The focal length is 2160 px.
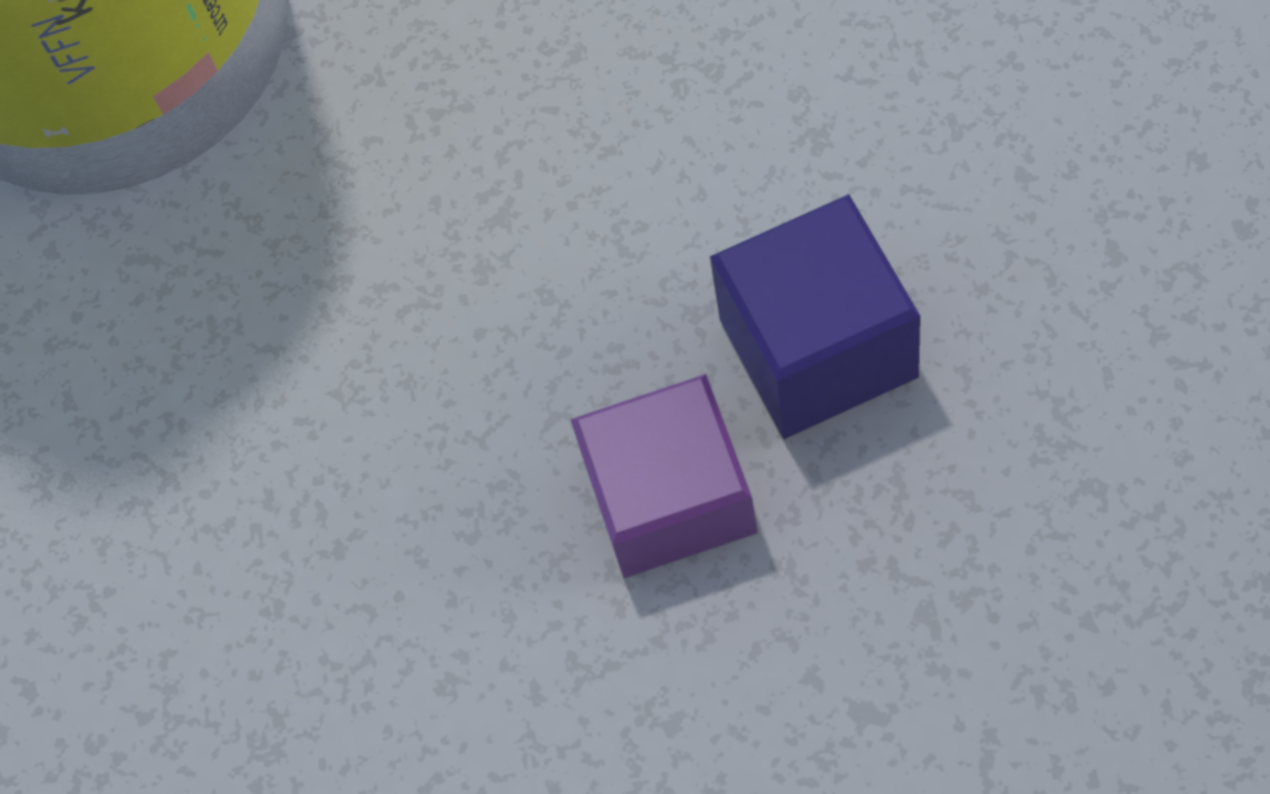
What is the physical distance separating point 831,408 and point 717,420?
21 millimetres

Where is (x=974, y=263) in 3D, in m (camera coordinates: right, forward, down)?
(0.054, 0.342, -0.021)

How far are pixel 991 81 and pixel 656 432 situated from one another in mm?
89

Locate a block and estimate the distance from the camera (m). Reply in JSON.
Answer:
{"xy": [665, 475], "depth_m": 0.314}

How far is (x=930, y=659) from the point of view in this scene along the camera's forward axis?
1.035 feet

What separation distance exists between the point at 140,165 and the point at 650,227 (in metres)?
0.086

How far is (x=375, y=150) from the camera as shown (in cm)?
36.3

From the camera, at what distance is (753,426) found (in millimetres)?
334

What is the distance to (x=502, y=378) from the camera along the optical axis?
0.343m

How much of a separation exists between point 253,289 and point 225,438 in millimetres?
27

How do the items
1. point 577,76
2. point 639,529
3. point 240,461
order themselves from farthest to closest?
point 577,76 → point 240,461 → point 639,529

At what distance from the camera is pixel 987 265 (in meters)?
0.342

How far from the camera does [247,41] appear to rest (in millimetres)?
360

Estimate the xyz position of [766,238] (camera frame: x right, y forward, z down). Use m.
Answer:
(0.020, 0.322, -0.024)

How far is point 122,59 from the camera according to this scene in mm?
337

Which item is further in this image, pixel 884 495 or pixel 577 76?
pixel 577 76

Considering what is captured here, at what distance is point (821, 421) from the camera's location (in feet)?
1.088

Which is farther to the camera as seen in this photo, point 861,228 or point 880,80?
point 880,80
